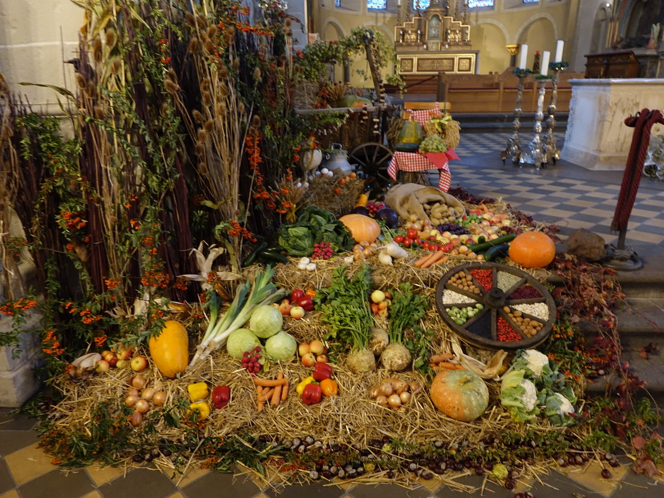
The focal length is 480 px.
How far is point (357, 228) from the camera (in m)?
4.074
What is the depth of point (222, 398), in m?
2.779
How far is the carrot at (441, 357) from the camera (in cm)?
305.1
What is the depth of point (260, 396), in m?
2.807
